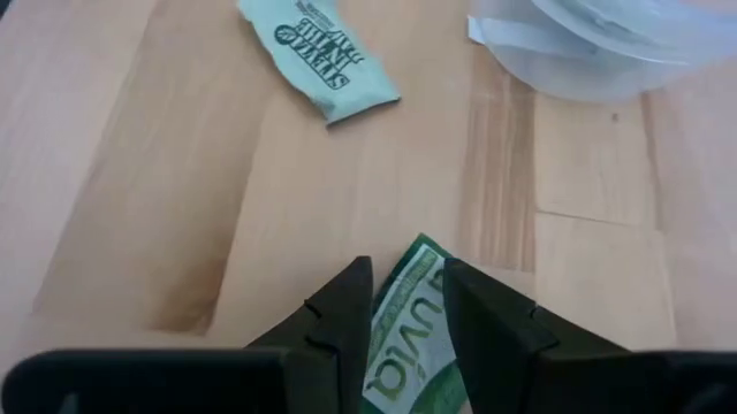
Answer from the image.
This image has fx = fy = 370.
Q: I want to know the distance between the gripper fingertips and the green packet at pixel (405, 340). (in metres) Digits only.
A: 0.019
